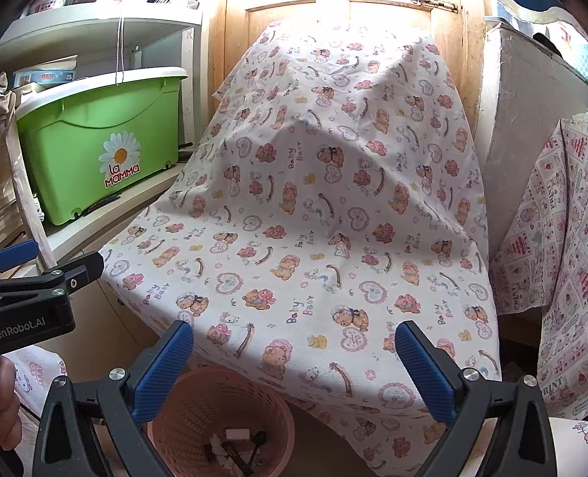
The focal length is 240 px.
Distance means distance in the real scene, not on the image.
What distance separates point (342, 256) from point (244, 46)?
0.713 meters

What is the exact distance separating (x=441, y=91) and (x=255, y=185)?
1.270 ft

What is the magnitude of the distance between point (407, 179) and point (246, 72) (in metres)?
0.407

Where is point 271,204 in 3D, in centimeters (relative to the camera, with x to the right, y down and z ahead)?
(-3.5, -5.3, 37.7)

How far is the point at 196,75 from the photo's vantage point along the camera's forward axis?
48.7 centimetres

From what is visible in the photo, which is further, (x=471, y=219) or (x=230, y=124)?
(x=230, y=124)

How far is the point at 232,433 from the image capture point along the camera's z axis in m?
0.370

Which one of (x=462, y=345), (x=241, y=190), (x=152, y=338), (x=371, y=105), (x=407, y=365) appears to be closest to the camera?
(x=407, y=365)

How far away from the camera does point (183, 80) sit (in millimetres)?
530

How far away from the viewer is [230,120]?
446 millimetres

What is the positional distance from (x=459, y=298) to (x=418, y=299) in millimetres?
64

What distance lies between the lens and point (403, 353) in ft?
0.304

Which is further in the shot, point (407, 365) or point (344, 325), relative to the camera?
point (344, 325)

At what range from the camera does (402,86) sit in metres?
0.330

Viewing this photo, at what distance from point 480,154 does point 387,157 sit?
0.276 meters

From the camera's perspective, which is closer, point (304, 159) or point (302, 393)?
point (302, 393)

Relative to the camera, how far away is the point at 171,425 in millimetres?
303

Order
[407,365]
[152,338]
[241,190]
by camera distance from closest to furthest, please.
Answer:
[407,365], [241,190], [152,338]

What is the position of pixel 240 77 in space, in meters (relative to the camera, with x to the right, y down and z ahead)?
(-0.117, -0.359, 0.444)

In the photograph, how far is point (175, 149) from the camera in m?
0.572

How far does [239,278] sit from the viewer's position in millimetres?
274

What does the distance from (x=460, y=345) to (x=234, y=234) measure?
0.328 metres

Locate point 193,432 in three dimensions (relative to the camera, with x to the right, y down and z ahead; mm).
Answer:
(-215, 406, 357)
